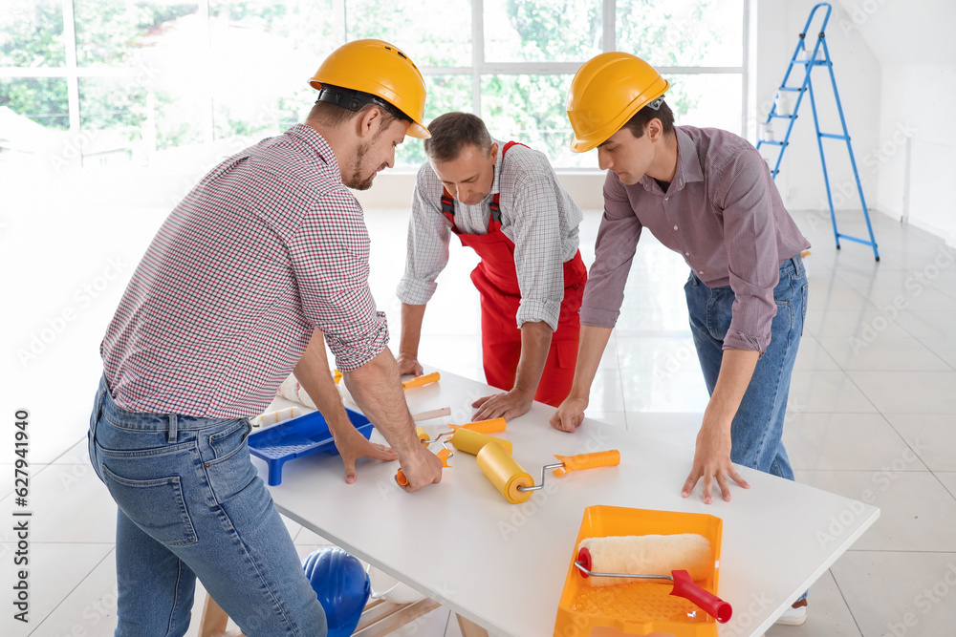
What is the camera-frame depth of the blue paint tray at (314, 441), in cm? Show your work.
Opposite edges: (267, 480), (373, 426)
Real span across the line of sight ≈ 27.4 cm
Span in the image = √((373 − 267)² + (480 − 426)²) = 119 px
Focal length ≈ 780 px
Distance from the camera = focal length × real span ÷ span in the image = 780 × 27.4 ÷ 119 = 179.6 cm
